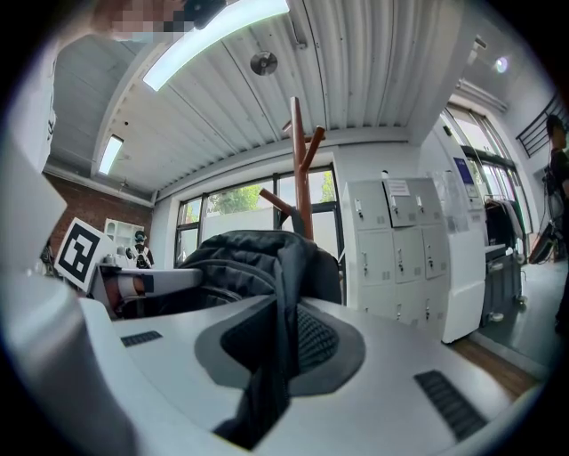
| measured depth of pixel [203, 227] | 2.5 metres. |
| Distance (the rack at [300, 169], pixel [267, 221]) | 1.9 metres. |
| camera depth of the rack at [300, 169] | 0.3 metres. |
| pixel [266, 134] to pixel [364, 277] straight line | 2.1 metres. |
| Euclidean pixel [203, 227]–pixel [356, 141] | 3.1 metres. |
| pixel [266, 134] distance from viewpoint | 1.7 metres. |
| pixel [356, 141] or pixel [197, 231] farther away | Pixel [197, 231]. |
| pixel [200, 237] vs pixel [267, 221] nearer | Pixel [267, 221]. |
